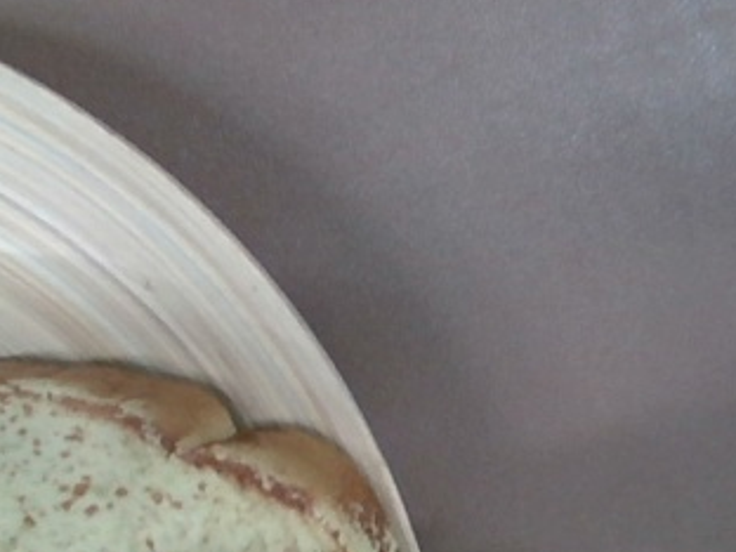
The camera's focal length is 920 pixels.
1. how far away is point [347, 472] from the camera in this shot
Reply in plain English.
Somewhere near 15.7 cm.
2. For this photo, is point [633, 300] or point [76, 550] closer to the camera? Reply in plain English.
Point [76, 550], it seems.
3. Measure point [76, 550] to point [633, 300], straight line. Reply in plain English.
roughly 12.9 cm
